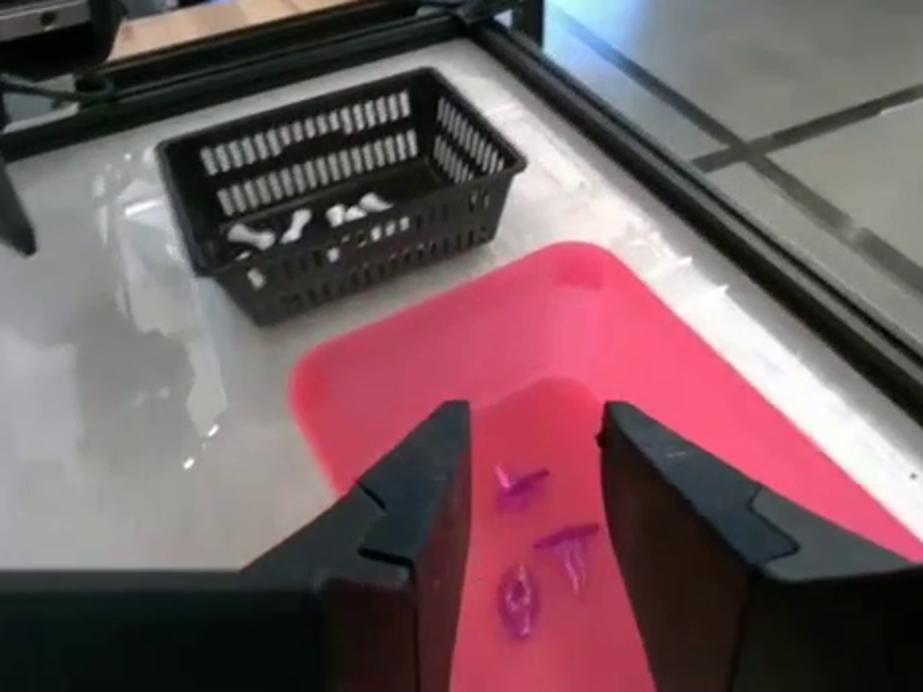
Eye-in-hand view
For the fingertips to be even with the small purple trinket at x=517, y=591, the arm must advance 8.1cm.
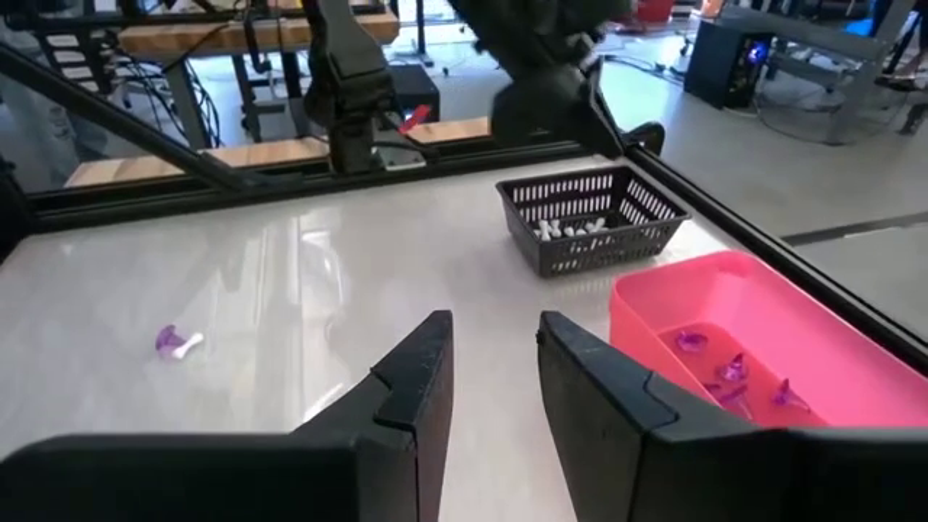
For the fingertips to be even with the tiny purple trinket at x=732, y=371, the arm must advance 19.8cm.
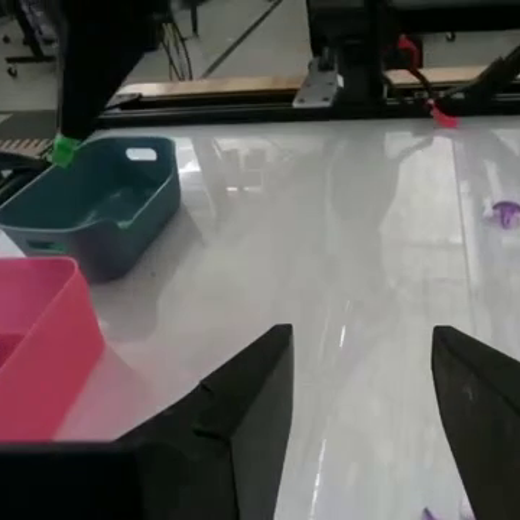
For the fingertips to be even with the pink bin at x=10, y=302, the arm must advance 19.8cm.
